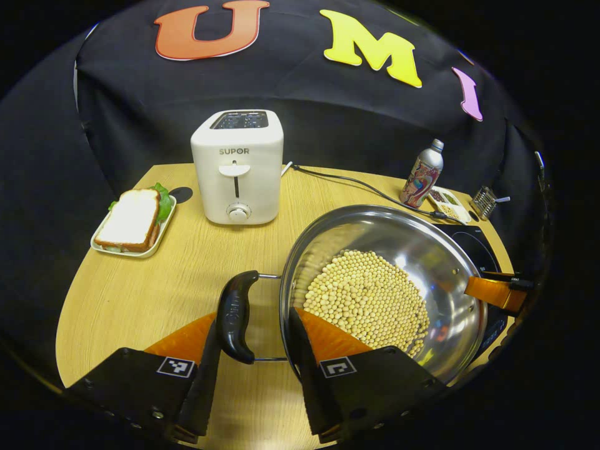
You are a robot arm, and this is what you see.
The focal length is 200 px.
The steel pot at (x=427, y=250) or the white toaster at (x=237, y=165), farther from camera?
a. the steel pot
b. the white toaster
a.

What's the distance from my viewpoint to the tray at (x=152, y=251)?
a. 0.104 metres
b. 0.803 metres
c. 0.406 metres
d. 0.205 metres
d.

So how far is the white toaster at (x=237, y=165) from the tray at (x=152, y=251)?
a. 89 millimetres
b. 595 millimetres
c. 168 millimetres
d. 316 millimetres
c.

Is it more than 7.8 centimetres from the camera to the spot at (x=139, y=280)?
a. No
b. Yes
b.

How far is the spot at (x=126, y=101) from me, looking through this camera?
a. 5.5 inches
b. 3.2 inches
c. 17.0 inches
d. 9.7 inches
d.

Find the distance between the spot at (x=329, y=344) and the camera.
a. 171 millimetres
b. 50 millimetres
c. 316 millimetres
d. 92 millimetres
d.

